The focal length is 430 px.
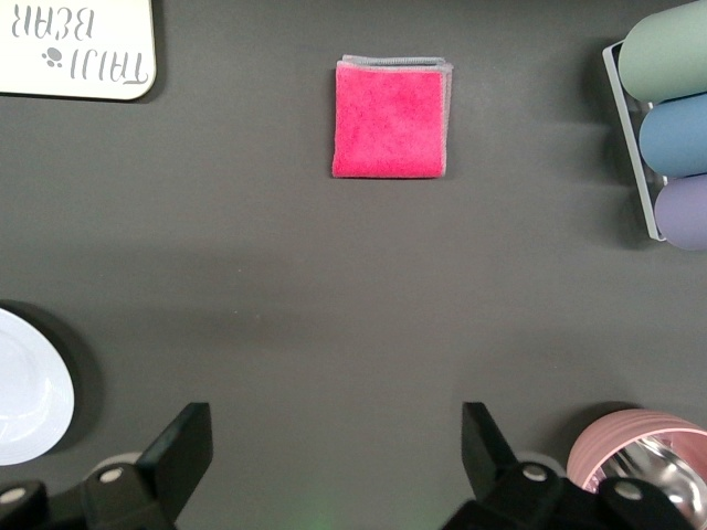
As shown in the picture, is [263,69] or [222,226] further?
[222,226]

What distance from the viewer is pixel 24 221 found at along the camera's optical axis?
18.91 inches

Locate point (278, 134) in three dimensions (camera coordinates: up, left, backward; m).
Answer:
(0.143, 0.084, -0.460)

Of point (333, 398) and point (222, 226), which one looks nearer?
point (222, 226)

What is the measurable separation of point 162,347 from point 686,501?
25.75 inches

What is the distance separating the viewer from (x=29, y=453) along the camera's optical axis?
0.524 m

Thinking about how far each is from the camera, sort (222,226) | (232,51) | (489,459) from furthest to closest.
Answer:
(222,226)
(232,51)
(489,459)

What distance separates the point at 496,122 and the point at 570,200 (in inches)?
4.91

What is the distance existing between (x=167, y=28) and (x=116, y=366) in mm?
393

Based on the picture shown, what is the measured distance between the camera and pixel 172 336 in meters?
0.517

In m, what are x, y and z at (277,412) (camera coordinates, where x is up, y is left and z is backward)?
(-0.186, 0.101, -0.544)

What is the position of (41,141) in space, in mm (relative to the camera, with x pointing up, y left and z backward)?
(135, 342, -459)

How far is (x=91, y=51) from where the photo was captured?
0.435 meters

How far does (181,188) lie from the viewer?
0.473 m

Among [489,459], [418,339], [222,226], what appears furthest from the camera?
[418,339]

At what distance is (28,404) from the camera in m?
0.526

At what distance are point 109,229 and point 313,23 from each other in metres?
0.317

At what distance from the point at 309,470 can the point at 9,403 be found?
38.6cm

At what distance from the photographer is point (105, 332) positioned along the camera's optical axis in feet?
1.690

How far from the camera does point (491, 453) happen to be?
116mm

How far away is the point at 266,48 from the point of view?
1.438 feet

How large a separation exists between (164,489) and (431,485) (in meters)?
0.537

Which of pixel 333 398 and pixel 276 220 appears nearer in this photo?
pixel 276 220
